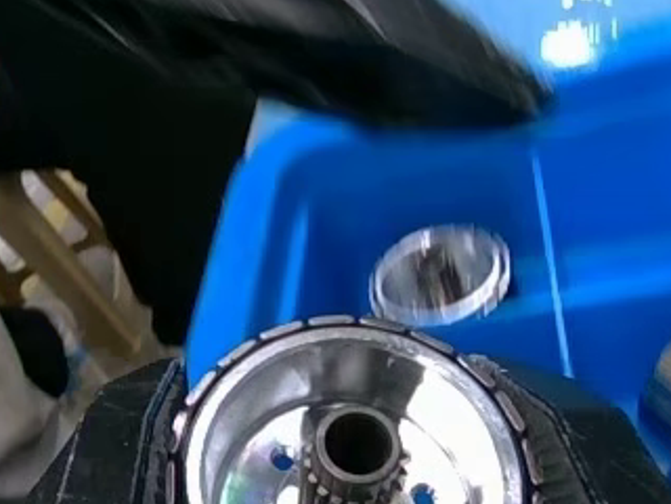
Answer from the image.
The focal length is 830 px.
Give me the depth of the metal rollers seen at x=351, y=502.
7.4 cm, roughly.
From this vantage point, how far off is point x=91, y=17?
10.0 cm, roughly.
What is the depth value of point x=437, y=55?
The camera is 8.3 cm from point x=437, y=55.
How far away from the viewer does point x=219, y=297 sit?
It's about 17.6 cm away.
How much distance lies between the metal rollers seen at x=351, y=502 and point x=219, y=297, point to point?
It comes to 10.6 cm.
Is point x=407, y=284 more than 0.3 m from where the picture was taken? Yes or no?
no
